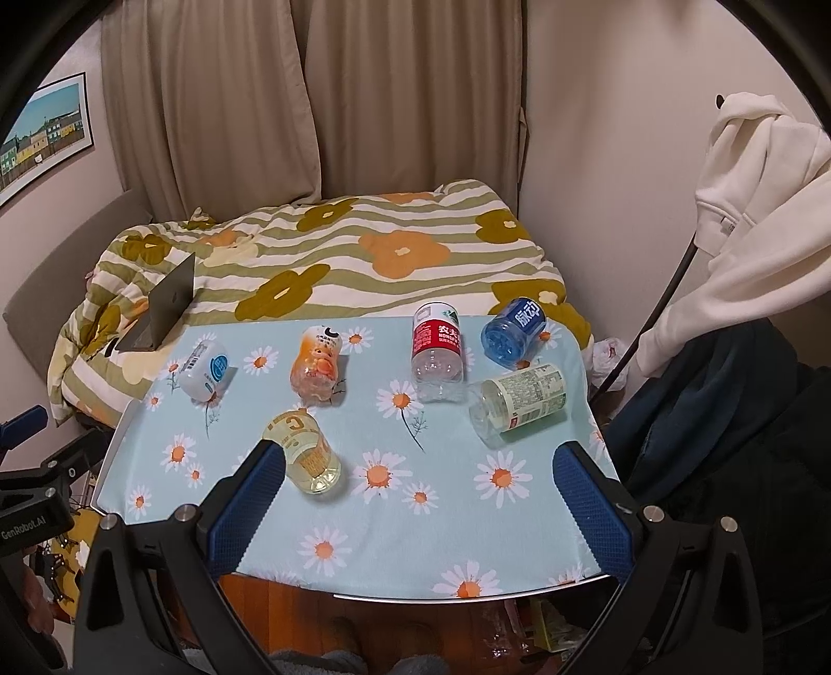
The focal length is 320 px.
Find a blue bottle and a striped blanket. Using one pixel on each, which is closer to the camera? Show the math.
Blue bottle: at (509, 336), depth ≈ 40.0 cm
Striped blanket: at (385, 254), depth ≈ 97.7 cm
Comparison: 40.0 < 97.7
Closer to the camera: blue bottle
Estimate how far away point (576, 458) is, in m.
0.096
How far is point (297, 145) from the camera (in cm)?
115.6
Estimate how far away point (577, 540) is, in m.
0.263
